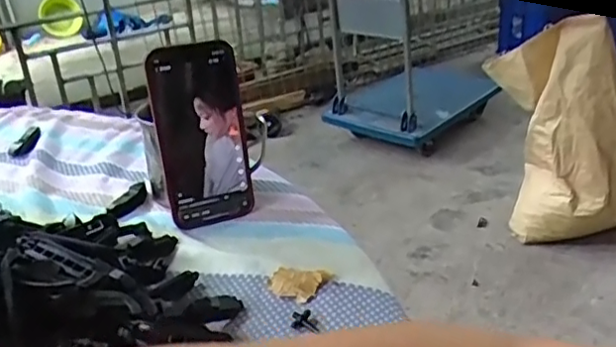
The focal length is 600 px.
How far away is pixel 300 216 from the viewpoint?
553 millimetres

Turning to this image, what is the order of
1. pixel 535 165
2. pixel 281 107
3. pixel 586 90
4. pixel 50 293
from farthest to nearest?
pixel 281 107 → pixel 535 165 → pixel 586 90 → pixel 50 293

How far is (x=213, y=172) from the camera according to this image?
1.804 feet

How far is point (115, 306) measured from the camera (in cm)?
39.3

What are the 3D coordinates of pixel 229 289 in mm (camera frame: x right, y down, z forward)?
(-60, 89, 464)

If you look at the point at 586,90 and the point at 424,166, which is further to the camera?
the point at 424,166

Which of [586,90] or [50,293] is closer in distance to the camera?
[50,293]

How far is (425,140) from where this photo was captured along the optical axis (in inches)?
98.54

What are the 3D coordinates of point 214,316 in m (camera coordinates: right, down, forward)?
(-0.064, 0.098, 0.415)

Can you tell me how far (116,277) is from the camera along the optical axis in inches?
16.66

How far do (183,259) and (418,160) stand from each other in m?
2.035

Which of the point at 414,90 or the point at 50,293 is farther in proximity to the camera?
the point at 414,90

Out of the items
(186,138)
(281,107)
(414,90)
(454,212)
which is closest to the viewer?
(186,138)

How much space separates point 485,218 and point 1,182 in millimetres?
1703

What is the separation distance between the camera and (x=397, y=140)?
2.444 m

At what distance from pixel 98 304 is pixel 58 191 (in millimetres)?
260

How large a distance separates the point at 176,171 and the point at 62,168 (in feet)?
0.684

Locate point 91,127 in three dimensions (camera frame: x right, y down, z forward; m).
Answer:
(-0.279, -0.059, 0.778)

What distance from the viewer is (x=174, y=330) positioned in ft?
1.290

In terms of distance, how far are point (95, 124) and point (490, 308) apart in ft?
4.023

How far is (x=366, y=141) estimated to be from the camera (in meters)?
2.481

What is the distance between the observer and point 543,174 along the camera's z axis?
1879 mm
